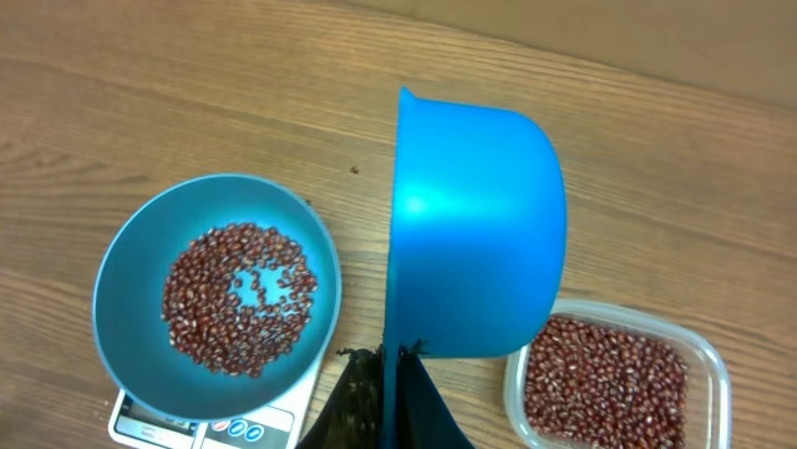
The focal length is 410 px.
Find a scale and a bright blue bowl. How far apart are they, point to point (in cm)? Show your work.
Scale: pixel (267, 429), depth ≈ 32.6 cm
Bright blue bowl: pixel (214, 200), depth ≈ 31.2 cm
Gap across the image ≈ 18.9 cm
Depth gap = 32.6 - 31.2 = 1.4 cm
Straight-line distance = √(gap across the image² + depth gap²) = √(18.9² + 1.4²) = 19.0 cm
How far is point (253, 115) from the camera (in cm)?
41.7
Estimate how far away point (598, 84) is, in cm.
43.9
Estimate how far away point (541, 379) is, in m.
0.318
